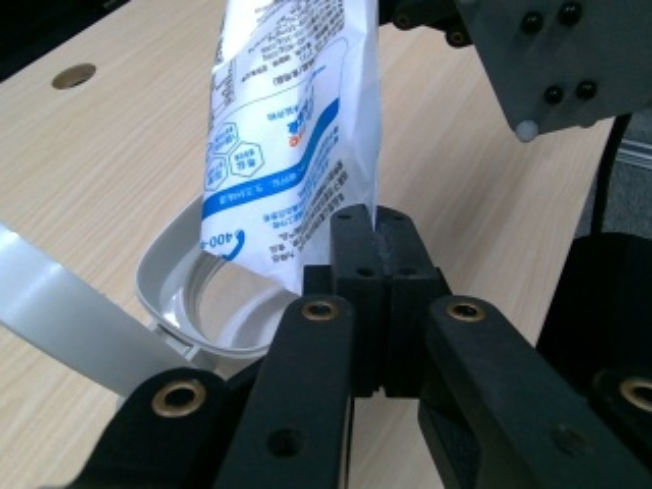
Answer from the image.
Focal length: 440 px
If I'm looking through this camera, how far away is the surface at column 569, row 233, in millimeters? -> 267 millimeters
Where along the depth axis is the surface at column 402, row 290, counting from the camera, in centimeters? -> 8.6 centimeters
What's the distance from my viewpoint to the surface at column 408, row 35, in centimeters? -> 43.7 centimeters
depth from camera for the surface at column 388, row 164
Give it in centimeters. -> 32.9 centimeters
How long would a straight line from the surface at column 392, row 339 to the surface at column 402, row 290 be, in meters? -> 0.010 meters
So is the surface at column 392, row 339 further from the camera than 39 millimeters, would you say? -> yes
